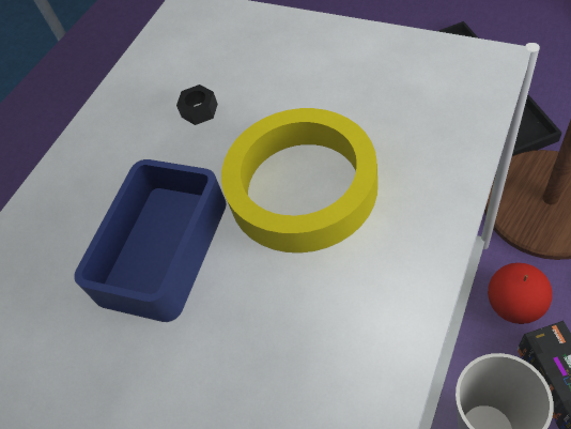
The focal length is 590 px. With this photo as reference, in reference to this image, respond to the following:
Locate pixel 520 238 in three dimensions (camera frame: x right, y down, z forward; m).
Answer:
(0.270, 0.027, 0.673)

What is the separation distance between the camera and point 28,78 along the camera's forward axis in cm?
98.3

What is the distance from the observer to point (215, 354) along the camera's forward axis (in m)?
0.35

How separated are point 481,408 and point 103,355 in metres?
0.40

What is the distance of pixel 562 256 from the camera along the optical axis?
65.6cm

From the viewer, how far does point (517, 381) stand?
0.53 meters

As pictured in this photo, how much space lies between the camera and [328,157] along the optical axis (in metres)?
0.41

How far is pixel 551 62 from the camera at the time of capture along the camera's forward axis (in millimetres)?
831

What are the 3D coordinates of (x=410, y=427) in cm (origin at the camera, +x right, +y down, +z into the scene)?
(6.5, 11.1, 30.9)

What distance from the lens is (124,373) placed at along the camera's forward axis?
35.1 cm

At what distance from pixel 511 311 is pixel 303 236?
13.20 inches

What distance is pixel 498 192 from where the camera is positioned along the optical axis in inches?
23.28

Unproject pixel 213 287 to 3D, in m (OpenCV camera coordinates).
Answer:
(-0.045, 0.045, 0.373)

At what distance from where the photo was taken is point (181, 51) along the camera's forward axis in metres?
0.50
